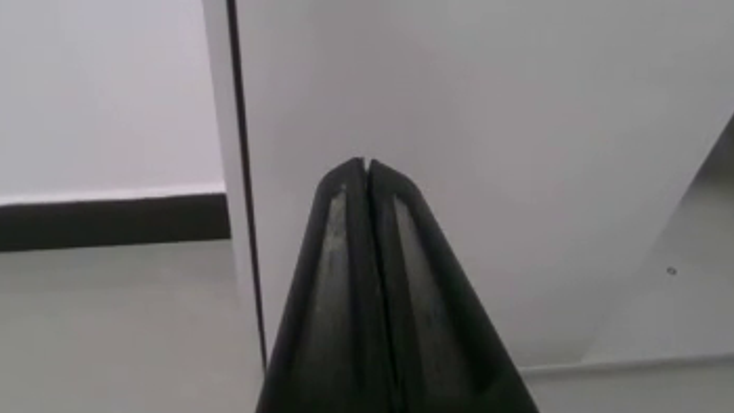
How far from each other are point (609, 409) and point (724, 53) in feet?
1.31

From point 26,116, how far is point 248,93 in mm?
352

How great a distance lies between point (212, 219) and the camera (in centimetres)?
63.8

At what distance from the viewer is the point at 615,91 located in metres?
0.29

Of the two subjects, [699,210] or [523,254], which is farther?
[699,210]

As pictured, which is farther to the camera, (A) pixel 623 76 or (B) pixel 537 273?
(B) pixel 537 273

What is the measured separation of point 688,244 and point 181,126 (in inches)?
16.09

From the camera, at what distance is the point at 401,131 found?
0.941 ft

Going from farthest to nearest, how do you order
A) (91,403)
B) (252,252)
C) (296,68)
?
1. (91,403)
2. (252,252)
3. (296,68)

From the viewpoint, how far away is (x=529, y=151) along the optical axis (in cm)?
30.8

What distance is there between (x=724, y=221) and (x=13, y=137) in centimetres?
57.0

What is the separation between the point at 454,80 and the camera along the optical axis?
10.71 inches

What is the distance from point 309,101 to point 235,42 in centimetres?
3.9

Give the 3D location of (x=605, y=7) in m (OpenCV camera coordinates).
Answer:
(0.086, -0.073, 0.257)

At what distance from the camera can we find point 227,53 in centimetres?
24.4

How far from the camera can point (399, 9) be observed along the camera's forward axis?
244 mm

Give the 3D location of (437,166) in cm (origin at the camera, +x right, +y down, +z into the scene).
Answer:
(3.0, -1.8, 30.6)

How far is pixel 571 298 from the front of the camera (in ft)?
1.33

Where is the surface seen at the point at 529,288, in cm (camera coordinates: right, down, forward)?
(9.0, 4.6, 39.1)

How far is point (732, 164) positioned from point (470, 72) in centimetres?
41.2

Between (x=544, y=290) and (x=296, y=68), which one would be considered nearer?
(x=296, y=68)

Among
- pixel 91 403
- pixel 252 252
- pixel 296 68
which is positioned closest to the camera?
pixel 296 68

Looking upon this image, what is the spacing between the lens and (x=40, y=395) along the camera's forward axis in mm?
555
